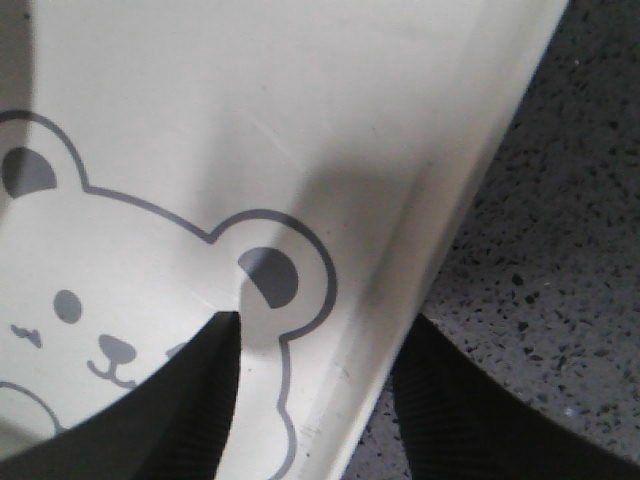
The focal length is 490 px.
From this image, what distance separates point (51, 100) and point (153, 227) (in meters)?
0.045

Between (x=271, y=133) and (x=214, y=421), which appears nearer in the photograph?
(x=214, y=421)

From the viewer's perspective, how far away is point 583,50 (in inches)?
4.85

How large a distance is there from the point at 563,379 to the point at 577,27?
9.2cm

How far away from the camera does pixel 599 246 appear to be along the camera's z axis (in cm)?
13.0

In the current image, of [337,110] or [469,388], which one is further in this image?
[337,110]

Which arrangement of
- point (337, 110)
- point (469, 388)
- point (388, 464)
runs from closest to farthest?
1. point (469, 388)
2. point (337, 110)
3. point (388, 464)

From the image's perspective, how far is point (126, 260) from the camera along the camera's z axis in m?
0.149

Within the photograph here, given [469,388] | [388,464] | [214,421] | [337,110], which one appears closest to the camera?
[469,388]

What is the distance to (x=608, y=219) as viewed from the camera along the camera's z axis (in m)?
0.129

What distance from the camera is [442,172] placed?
13.0 cm

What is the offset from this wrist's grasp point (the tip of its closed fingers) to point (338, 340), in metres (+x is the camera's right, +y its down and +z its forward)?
(0.005, 0.004, 0.022)

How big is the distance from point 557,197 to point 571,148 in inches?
0.50

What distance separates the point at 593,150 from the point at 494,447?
0.087 m

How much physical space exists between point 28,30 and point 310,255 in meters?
0.099

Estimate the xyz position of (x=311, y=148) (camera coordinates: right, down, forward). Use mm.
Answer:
(-2, -20, 132)

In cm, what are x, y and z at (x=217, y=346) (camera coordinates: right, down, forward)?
(-2.1, 2.5, 10.2)

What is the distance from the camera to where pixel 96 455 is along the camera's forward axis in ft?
0.200

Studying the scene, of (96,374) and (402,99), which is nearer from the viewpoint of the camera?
(402,99)

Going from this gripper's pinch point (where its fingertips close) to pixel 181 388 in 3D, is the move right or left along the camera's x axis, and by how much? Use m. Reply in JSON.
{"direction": "left", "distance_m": 0.023}

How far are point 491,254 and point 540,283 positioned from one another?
0.015m

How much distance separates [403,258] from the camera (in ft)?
0.445

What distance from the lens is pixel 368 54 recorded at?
124mm

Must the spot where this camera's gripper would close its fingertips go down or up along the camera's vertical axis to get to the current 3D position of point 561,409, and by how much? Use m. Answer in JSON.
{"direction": "down", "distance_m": 0.022}

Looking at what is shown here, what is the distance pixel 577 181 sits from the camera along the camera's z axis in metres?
0.129

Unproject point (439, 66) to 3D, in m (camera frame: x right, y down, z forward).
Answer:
(0.029, -0.038, 0.123)

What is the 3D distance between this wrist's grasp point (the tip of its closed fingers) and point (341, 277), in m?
0.024
